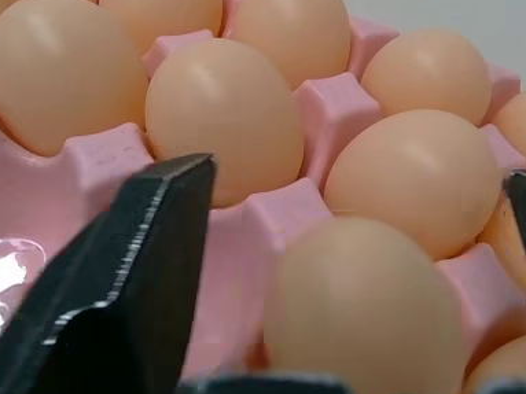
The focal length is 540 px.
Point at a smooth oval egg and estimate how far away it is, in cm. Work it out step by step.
Pixel: (217, 100)
Endpoints: (155, 145), (291, 95)
Apparent size = √((291 - 155)² + (145 - 95)²) = 145 px
Physical size ≈ 3.7 cm
Distance from the camera = focal length · physical size / apparent size = 540 · 3.7 / 145 = 13.8 cm
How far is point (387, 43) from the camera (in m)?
0.176
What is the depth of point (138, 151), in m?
0.130
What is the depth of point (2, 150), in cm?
13.1
